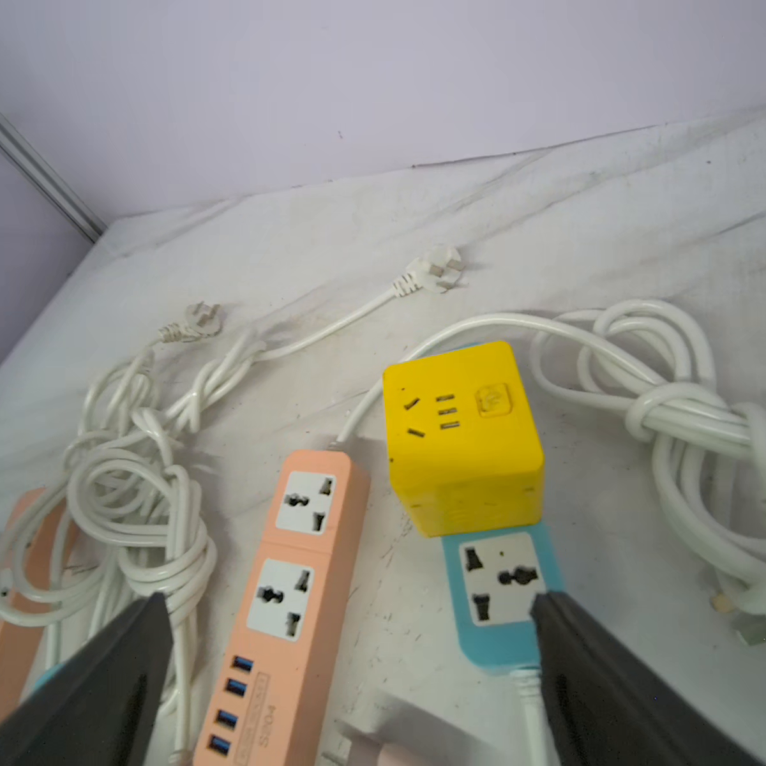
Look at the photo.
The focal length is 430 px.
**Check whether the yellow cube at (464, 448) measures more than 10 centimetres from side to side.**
No

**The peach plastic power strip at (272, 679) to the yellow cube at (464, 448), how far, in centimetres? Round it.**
Roughly 15 centimetres

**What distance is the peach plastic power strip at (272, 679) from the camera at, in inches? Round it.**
Roughly 8 inches

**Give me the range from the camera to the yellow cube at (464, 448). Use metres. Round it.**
Roughly 0.17 metres

